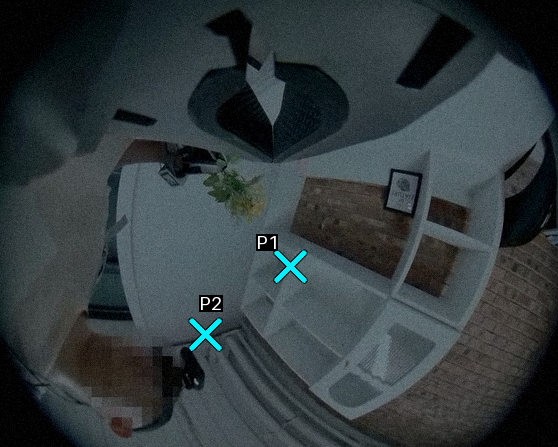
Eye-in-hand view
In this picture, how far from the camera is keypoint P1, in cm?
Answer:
Around 59.2 centimetres.
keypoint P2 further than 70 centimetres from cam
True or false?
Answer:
True.
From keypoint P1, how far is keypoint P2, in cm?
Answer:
Around 146.7 centimetres.
